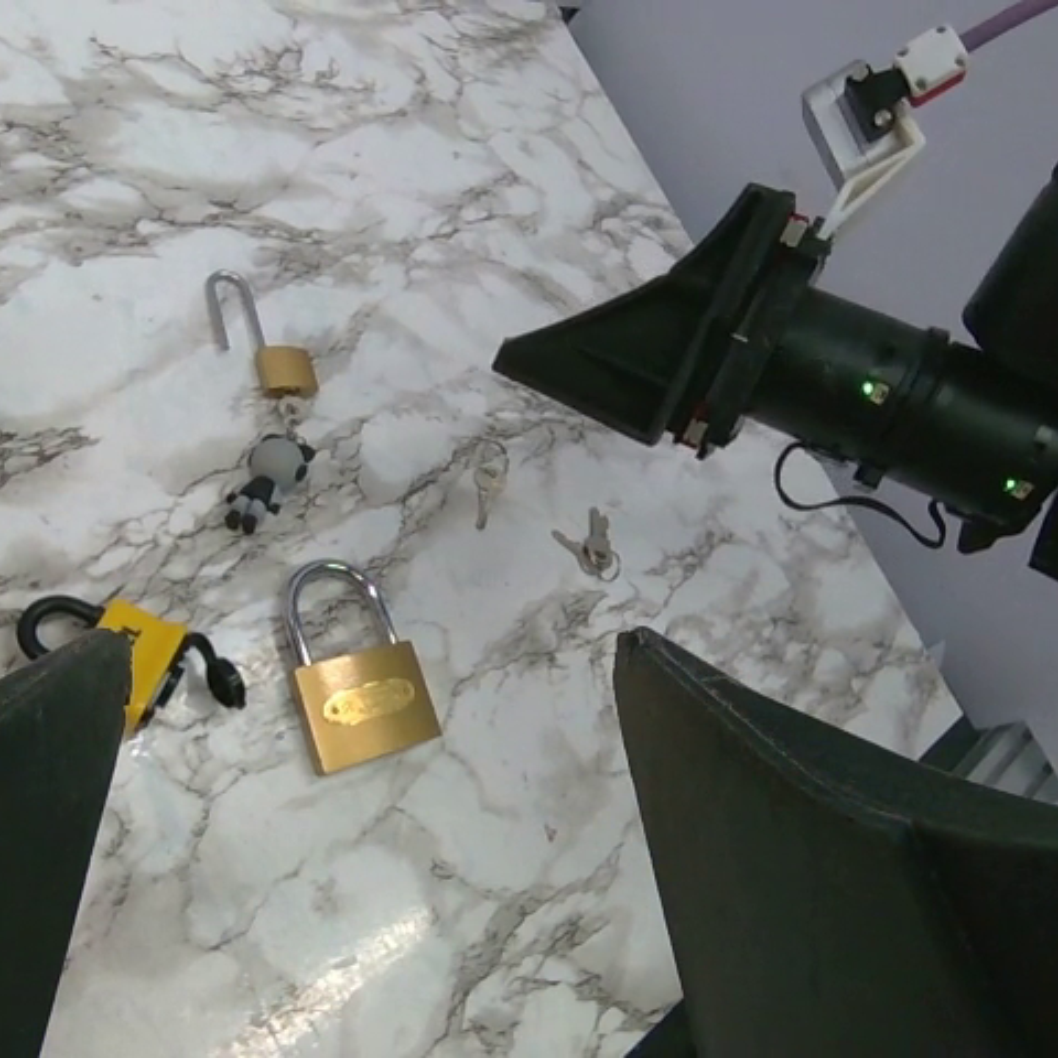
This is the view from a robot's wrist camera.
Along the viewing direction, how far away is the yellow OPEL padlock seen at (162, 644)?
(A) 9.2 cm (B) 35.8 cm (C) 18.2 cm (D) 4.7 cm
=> B
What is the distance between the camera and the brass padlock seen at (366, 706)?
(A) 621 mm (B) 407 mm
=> B
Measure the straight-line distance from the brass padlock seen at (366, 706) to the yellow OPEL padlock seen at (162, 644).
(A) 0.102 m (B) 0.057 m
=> A
